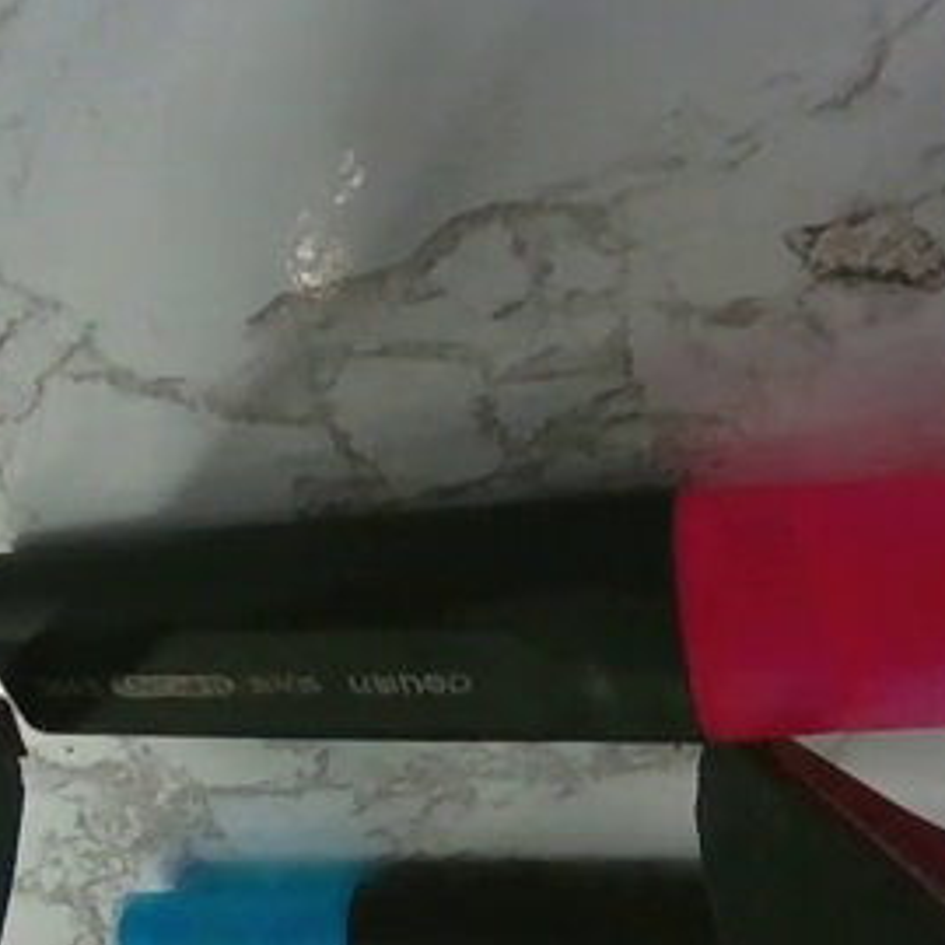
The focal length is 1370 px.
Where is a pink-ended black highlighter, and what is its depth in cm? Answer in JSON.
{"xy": [866, 603], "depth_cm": 11.6}
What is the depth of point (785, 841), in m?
0.12
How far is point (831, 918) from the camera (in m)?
0.11
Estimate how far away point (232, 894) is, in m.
0.18
